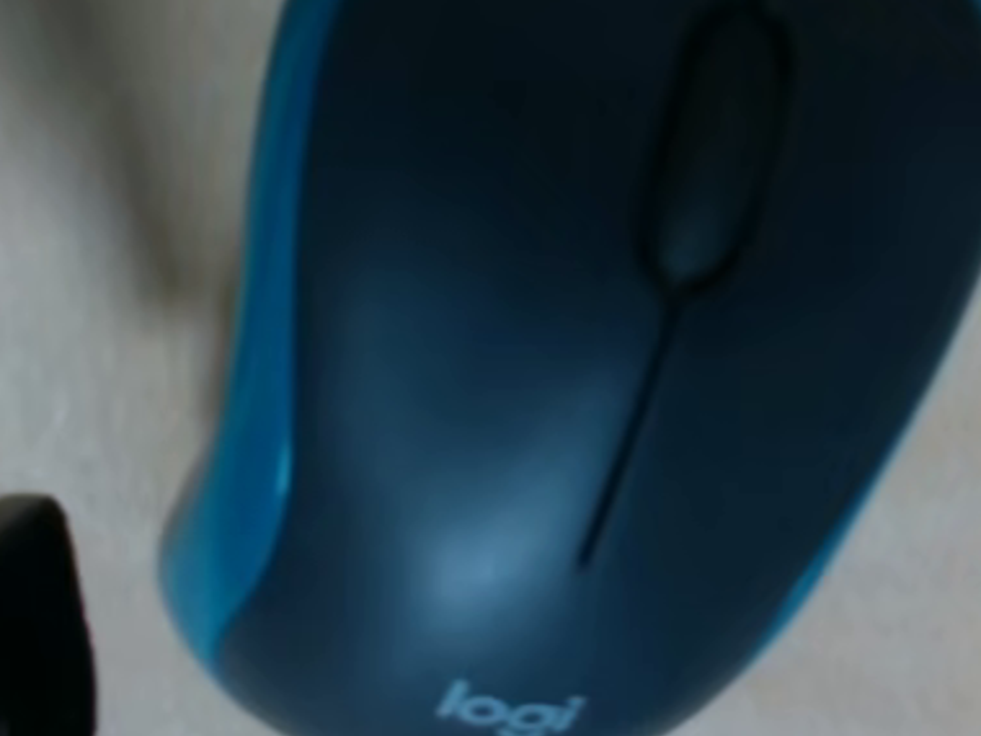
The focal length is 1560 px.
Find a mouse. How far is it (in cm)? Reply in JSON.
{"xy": [633, 158], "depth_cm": 10.6}
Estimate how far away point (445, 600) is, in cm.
11.6
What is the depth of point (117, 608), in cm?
10.0
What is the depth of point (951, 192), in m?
0.116
